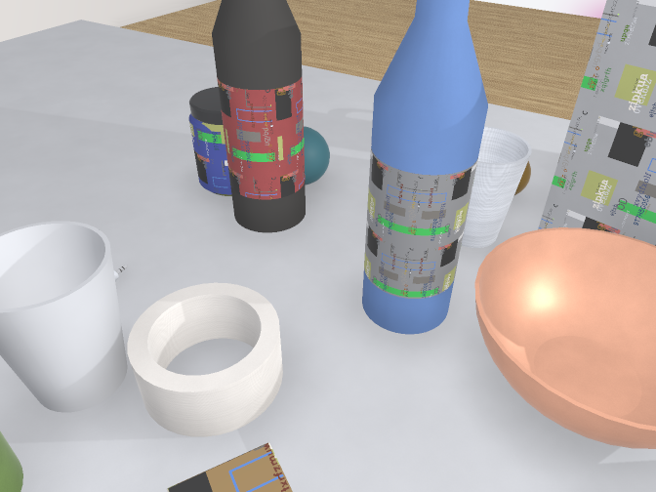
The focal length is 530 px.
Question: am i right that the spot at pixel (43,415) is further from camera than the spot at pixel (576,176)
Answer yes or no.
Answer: No

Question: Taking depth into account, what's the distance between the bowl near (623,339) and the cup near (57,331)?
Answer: 0.411 m

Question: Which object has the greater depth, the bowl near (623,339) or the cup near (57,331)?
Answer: The bowl

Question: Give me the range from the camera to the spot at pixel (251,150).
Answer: 0.489 m

